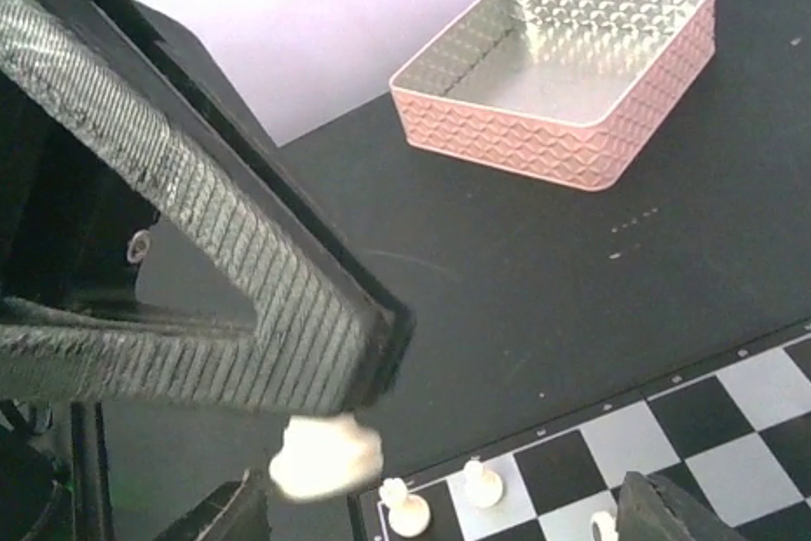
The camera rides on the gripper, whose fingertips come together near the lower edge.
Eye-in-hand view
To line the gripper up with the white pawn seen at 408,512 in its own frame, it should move 1.2 cm left and 14.2 cm down.
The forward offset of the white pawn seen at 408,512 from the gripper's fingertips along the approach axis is 14.3 cm.
